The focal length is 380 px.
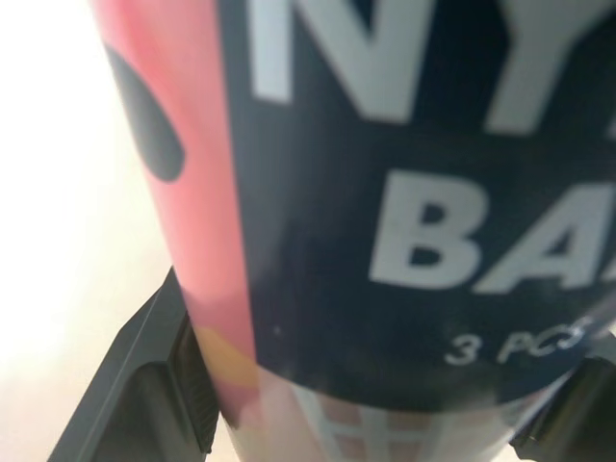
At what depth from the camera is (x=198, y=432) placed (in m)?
0.068

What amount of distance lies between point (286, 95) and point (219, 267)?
3.0cm

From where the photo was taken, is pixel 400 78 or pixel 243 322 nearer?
pixel 400 78

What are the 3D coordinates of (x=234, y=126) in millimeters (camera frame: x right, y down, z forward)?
(-10, -13, 48)

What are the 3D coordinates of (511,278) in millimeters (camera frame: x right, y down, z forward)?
(28, 7, 53)

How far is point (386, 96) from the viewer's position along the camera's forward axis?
0.043 m

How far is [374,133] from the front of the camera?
0.147ft

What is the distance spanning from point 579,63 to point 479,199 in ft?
0.057

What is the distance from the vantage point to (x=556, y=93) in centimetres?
4.2

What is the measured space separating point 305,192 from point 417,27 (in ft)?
0.074

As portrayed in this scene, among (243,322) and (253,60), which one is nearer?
(253,60)

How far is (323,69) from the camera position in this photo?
43 millimetres

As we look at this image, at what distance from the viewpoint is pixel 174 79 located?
0.160 feet

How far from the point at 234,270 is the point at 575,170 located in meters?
0.049

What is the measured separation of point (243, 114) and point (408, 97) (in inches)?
0.79

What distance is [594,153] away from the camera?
4.5cm

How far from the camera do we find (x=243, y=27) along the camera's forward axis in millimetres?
43

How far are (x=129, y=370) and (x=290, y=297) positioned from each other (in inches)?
1.12

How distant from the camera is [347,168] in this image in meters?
0.047

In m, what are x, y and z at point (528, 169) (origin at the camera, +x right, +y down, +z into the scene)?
(0.026, -0.007, 0.045)
